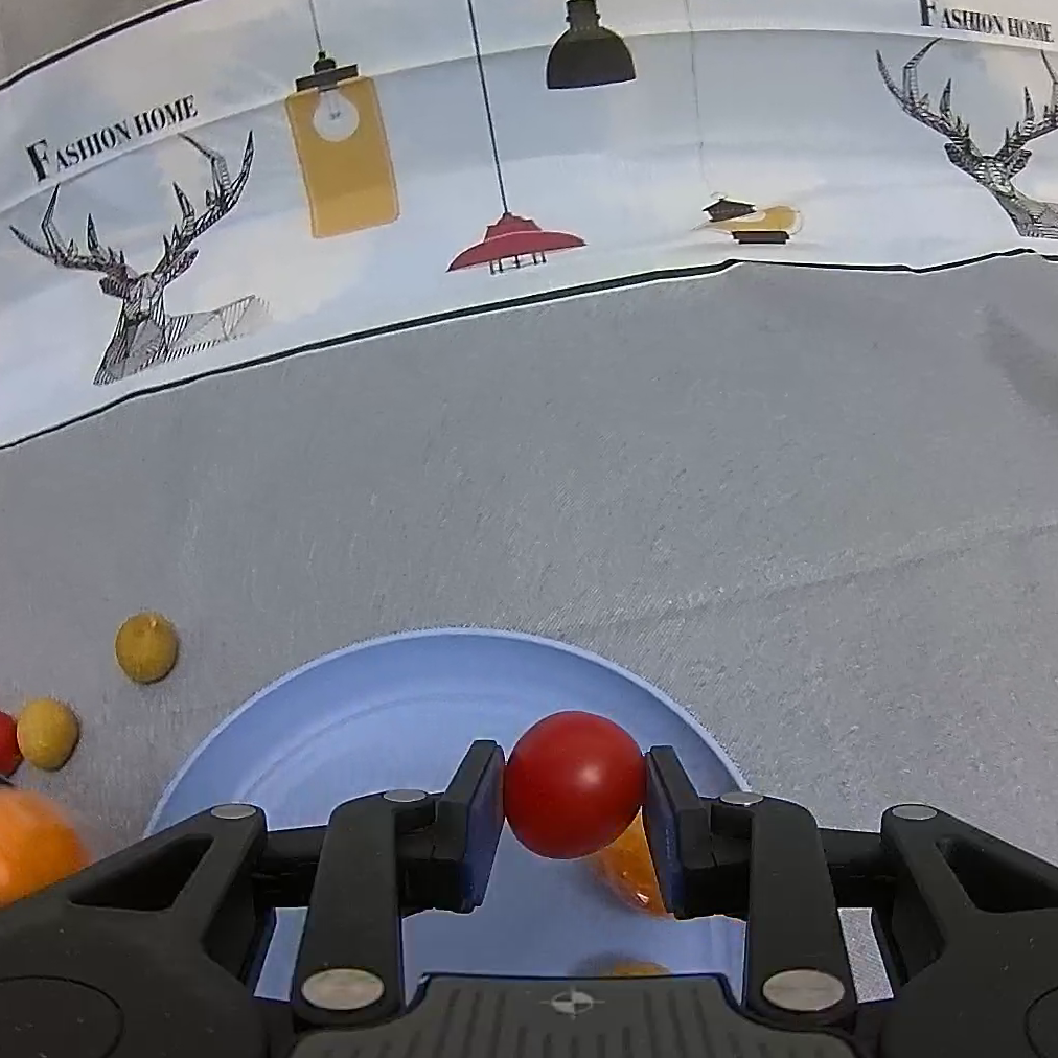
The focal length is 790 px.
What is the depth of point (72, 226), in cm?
43.8
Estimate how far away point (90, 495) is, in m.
0.36
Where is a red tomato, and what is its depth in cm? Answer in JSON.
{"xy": [573, 786], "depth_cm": 12.7}
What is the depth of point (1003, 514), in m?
0.30
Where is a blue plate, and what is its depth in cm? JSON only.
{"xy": [393, 711], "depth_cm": 26.3}
